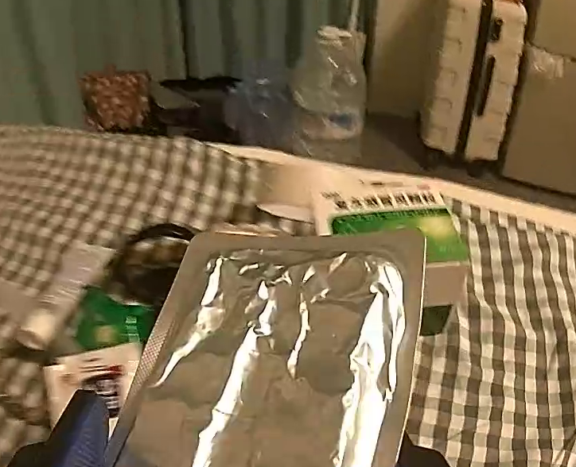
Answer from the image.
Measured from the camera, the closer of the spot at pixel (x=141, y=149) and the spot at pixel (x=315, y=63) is the spot at pixel (x=141, y=149).
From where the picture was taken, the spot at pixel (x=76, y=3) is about 1414 millimeters away.
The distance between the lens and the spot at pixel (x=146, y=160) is 436 millimeters.
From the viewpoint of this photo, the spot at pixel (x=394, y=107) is 1939 millimeters away.
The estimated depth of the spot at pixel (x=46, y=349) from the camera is 302 millimeters.
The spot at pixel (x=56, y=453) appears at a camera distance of 80 millimeters.
